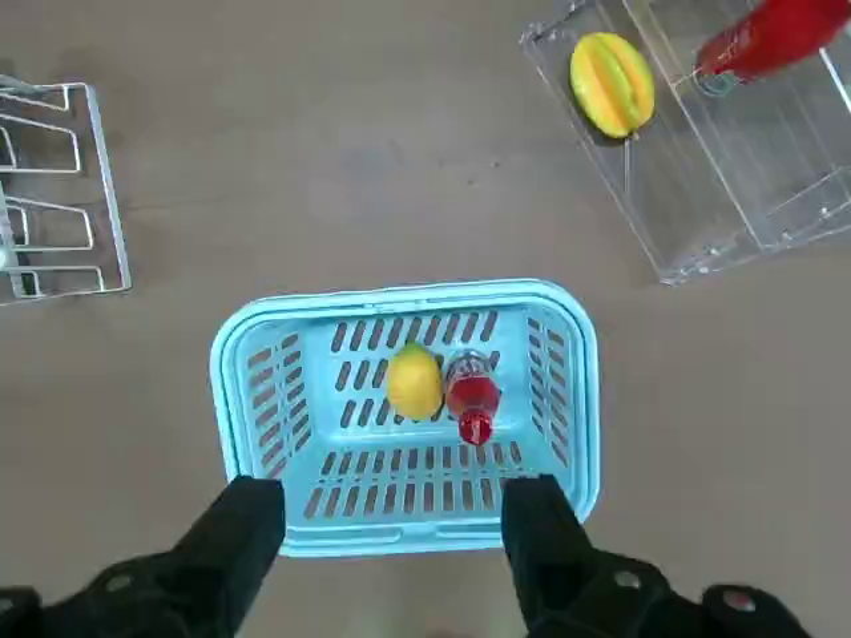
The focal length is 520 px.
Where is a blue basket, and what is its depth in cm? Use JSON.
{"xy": [572, 399], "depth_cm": 44.3}
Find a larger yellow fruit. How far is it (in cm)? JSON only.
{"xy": [612, 83], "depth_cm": 49.0}
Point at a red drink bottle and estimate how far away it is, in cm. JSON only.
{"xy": [470, 398], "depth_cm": 46.0}
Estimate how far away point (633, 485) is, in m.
0.628
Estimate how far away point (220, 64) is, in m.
0.556
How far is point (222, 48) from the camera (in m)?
0.553
